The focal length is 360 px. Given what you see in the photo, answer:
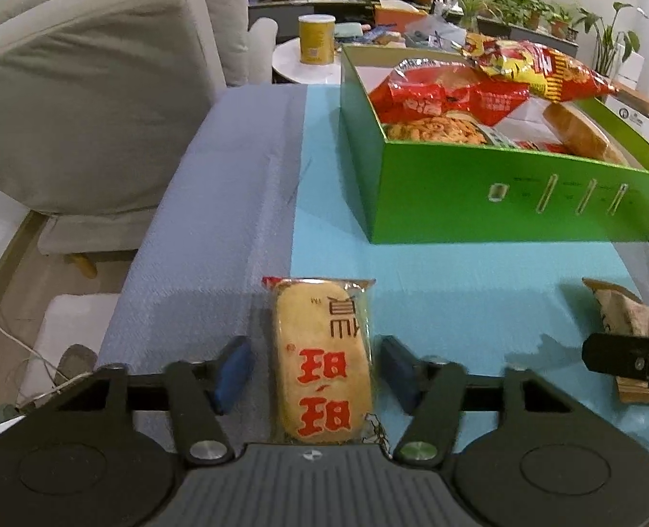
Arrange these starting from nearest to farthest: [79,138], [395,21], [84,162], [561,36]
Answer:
[79,138] → [84,162] → [395,21] → [561,36]

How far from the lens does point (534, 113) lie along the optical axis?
1.127 feet

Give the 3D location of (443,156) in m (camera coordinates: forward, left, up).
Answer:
(0.169, -0.060, 0.054)

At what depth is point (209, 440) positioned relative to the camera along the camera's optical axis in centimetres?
6.3

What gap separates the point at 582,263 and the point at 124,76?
49.3 centimetres

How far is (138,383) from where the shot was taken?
0.085 meters

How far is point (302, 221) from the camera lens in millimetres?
228

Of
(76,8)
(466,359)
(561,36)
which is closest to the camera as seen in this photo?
(466,359)

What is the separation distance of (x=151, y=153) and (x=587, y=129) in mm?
581

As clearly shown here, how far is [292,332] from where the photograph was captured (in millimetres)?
139

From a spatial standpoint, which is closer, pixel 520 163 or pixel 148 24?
pixel 520 163

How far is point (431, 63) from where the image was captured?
21.8cm

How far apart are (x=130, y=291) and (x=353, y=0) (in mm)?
2271

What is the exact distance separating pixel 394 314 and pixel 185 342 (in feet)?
0.349

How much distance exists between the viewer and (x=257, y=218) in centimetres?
23.0

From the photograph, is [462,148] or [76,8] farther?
[76,8]

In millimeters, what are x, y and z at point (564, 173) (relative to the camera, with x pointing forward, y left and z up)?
(177, -145, 54)

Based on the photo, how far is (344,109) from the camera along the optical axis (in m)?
0.308

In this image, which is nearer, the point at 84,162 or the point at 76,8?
the point at 76,8

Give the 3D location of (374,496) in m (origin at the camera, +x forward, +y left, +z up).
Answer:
(0.050, -0.009, -0.038)

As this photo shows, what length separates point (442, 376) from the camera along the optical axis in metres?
0.089

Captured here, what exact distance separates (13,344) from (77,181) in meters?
0.542

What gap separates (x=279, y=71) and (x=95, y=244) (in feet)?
1.871
